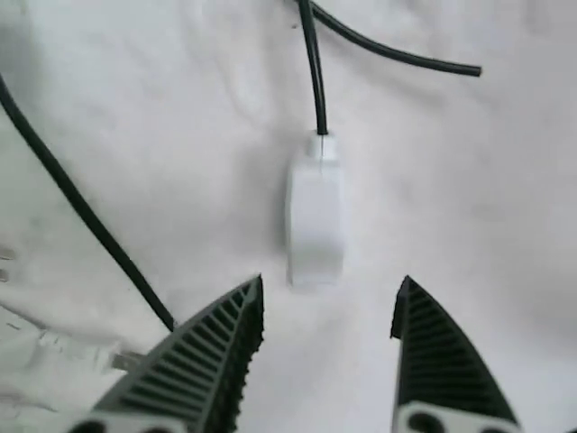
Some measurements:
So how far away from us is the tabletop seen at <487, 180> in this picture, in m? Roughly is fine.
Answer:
Close to 0.16 m.
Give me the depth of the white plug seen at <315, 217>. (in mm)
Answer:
165 mm from the camera.
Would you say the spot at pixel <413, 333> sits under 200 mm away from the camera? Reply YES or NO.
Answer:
YES
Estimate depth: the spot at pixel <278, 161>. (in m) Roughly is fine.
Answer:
Around 0.16 m.
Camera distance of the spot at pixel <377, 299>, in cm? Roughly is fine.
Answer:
Looks like 19 cm.
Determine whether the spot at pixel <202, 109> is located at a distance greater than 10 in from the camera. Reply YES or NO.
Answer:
NO
